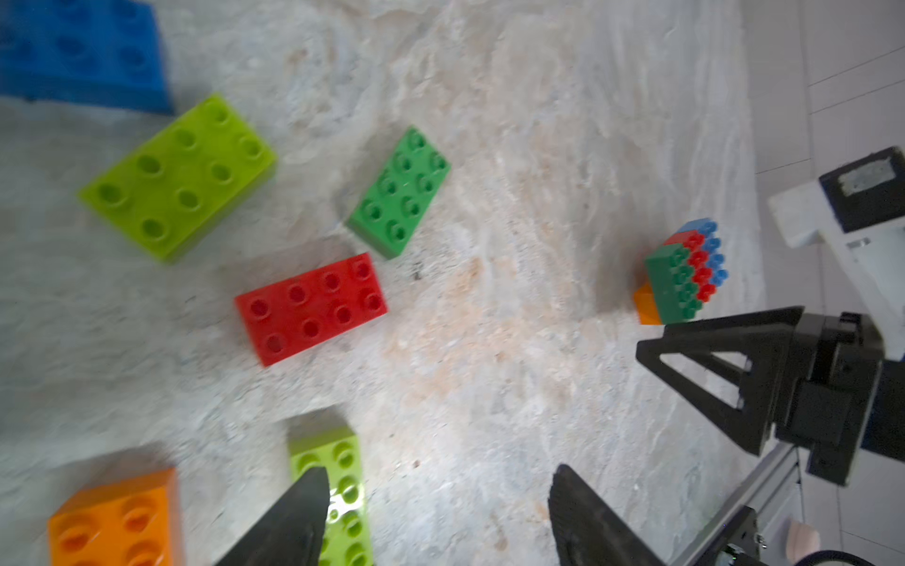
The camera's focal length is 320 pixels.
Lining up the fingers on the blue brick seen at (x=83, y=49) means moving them 124 mm left and 110 mm up.
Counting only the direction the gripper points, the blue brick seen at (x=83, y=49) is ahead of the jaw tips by 72 mm.
